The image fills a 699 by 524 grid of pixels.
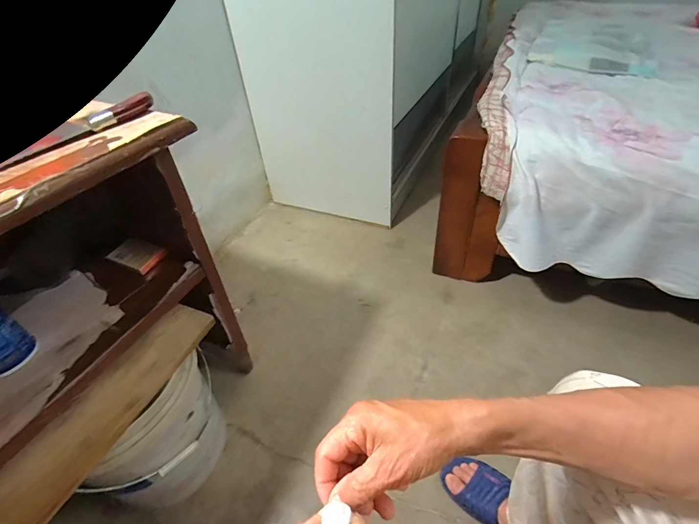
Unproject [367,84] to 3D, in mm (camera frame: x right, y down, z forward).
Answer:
(54, -526, 1041)

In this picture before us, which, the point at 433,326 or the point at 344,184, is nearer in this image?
the point at 433,326

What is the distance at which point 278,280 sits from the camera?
3.806ft

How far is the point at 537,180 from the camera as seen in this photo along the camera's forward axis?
82.1 centimetres

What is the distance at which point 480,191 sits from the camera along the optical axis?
0.898 metres

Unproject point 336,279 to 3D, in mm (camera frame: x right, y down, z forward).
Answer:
(-44, 59, 1155)

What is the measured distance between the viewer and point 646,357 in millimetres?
987

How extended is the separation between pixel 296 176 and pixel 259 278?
18.68 inches

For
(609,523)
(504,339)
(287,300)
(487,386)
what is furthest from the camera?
(287,300)

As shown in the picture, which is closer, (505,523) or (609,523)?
(609,523)

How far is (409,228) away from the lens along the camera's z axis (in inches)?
50.09

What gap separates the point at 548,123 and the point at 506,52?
42.2cm

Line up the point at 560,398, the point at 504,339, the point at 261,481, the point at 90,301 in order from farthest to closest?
the point at 504,339 > the point at 261,481 > the point at 90,301 > the point at 560,398

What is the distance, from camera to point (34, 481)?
1.444 feet

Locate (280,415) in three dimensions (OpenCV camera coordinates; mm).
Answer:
(-168, 374, 856)

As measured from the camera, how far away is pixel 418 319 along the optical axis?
1027mm

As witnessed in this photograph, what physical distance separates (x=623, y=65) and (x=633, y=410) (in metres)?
1.335

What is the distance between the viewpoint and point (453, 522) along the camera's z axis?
686 mm

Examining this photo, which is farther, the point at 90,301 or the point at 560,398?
the point at 90,301

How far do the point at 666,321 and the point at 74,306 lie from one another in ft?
4.802

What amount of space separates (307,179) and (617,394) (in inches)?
49.20

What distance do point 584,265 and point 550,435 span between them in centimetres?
76.1

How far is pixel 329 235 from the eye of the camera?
1295mm
